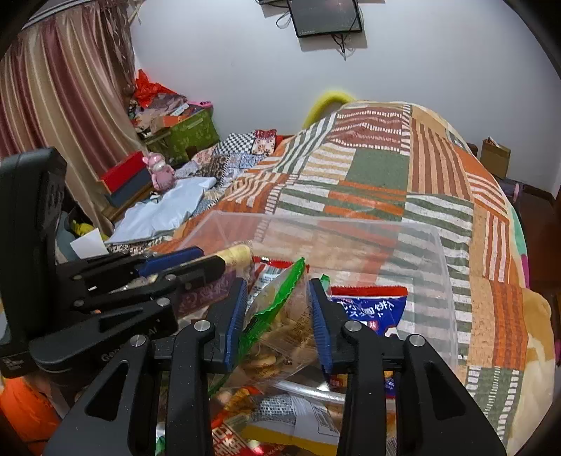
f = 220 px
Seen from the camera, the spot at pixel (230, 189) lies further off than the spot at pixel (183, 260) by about 34.4 cm.
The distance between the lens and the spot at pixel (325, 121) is 49.0 cm.
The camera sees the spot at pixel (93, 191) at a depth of 115.2 cm.
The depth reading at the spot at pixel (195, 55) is 117.2 cm.
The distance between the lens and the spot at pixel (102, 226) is 125.0 cm.
